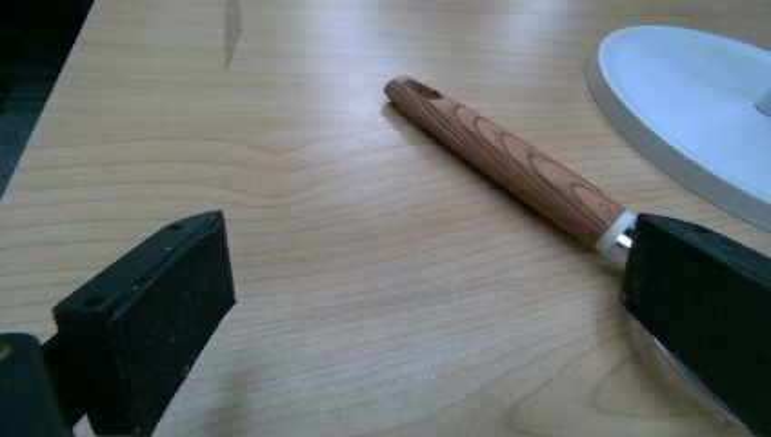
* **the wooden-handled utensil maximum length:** 12.0 centimeters.
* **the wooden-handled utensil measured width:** 2.0 centimeters.
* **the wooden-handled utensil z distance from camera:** 16.0 centimeters.
